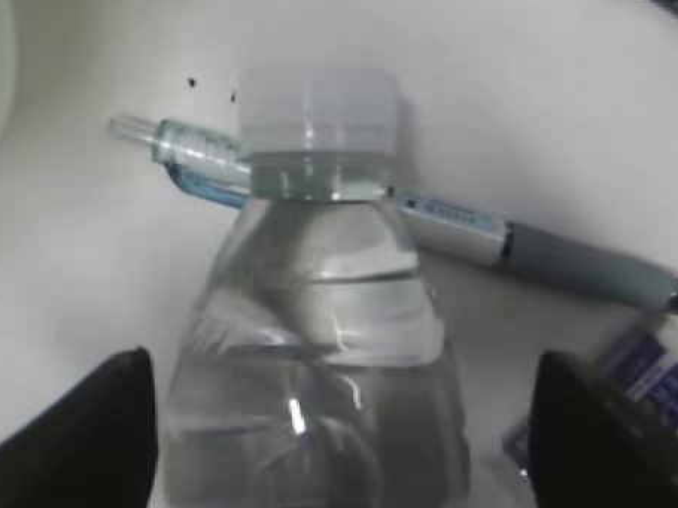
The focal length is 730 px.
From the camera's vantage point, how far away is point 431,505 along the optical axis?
0.13 meters

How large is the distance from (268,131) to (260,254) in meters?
0.02

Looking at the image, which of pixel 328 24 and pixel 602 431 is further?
pixel 328 24

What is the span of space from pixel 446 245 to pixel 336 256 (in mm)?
50

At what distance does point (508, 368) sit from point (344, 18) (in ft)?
0.30

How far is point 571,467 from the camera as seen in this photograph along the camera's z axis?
0.10 meters

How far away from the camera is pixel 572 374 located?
0.358 ft

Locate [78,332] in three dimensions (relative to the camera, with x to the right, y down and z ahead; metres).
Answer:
(-0.061, 0.018, 0.172)

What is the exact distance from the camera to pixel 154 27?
166 mm

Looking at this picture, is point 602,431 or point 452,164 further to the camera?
point 452,164

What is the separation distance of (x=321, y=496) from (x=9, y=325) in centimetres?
9.2

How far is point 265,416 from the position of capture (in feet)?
0.41

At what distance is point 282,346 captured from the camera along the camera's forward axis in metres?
0.13

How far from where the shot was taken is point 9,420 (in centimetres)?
17.4

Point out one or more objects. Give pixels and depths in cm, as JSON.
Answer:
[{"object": "grey pen", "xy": [549, 249], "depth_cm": 16.7}]

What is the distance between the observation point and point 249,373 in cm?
12.6

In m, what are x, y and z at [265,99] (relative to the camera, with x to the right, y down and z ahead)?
(-0.014, -0.029, 0.135)
